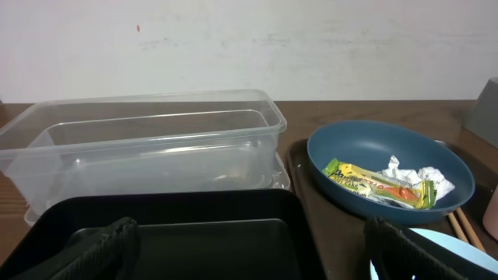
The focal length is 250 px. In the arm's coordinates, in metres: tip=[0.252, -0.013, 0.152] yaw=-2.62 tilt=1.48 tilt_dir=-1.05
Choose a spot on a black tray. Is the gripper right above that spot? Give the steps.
Black tray: at (220, 234)
Where the gripper would land: below the picture
Gap right in the picture ≈ -0.028 m
Gap up in the picture ≈ 0.126 m
Picture right, in the arm's axes = (cos(yaw), sin(yaw)) = (cos(-2.62), sin(-2.62)) = (-0.867, -0.498)
Picture up, in the arm's axes = (-sin(yaw), cos(yaw)) = (0.498, -0.867)
Move = gap right × picture right + gap up × picture up = -0.028 × (-0.867, -0.498) + 0.126 × (0.498, -0.867) = (0.087, -0.095) m
Goal = tip + move = (0.252, -0.013) + (0.087, -0.095) = (0.339, -0.108) m
Length of the move = √(0.087² + (-0.095)²) = 0.129 m
Lined up (within 0.02 m)? 0.129 ≥ 0.02, so no
